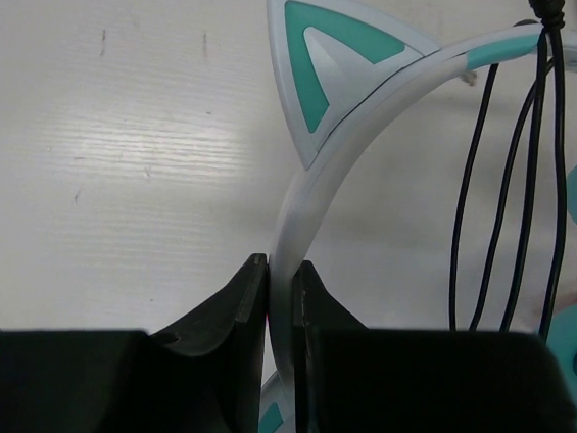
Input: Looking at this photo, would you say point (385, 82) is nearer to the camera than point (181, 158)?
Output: yes
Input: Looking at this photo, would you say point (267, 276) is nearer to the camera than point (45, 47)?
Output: yes
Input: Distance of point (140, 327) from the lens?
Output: 28.7 cm
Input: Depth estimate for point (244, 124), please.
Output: 27.1 cm
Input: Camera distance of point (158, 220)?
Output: 27.6 cm
